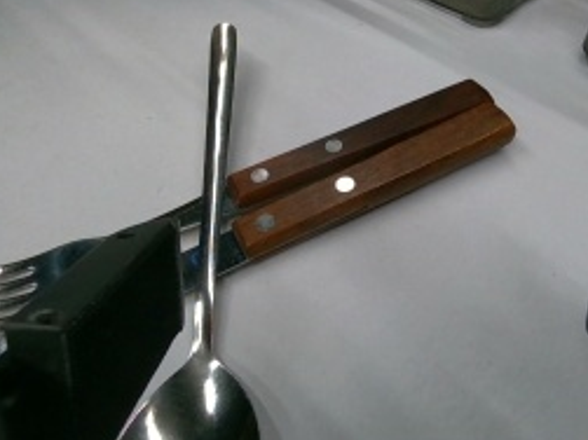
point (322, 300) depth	6 in
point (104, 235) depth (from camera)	7 in
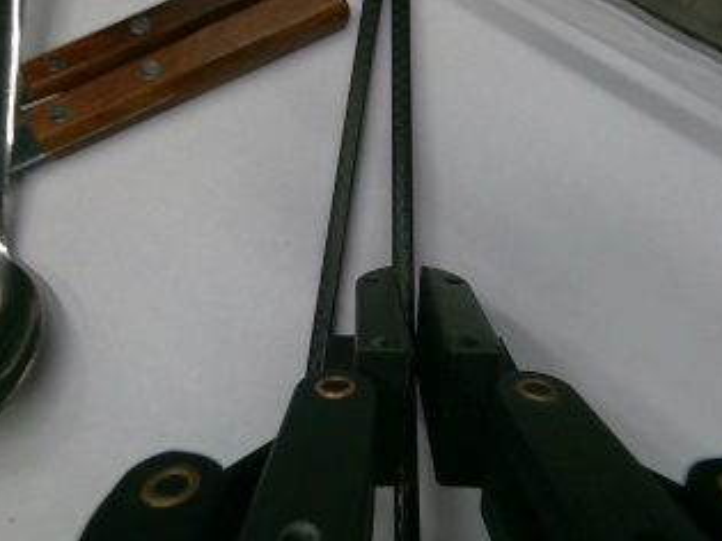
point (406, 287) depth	4 in
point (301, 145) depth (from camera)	5 in
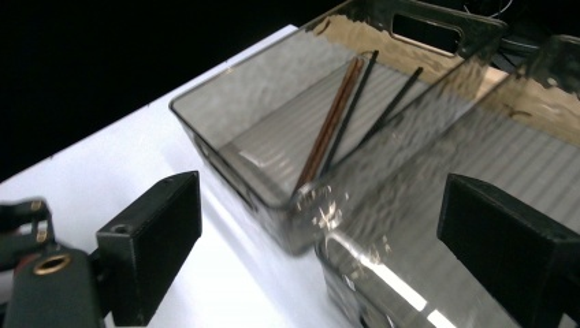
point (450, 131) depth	8 in
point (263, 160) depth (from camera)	12 in
